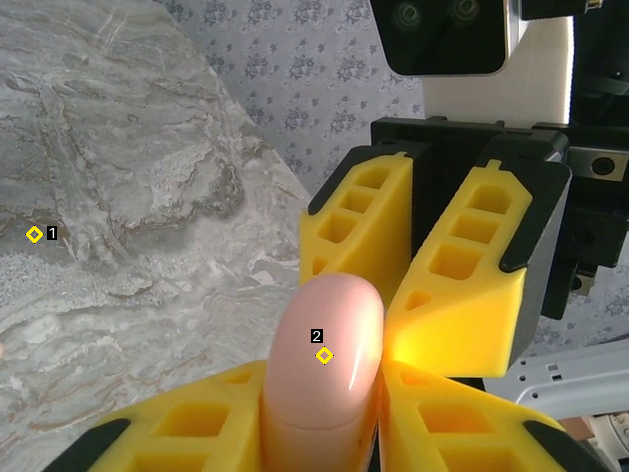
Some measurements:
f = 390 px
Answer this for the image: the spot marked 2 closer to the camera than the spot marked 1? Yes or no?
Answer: yes
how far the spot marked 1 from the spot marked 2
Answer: 313 mm
